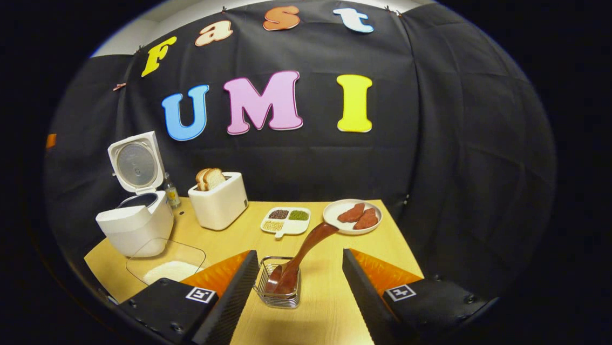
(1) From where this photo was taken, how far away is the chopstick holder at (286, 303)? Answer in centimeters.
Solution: ~21.0 cm
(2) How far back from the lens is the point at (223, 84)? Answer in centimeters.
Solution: ~64.1 cm
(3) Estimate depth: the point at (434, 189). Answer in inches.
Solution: ~24.6 in
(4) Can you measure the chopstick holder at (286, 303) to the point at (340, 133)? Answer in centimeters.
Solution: ~68.0 cm
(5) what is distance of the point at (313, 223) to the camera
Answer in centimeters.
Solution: ~53.1 cm
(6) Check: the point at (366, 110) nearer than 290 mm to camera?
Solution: no
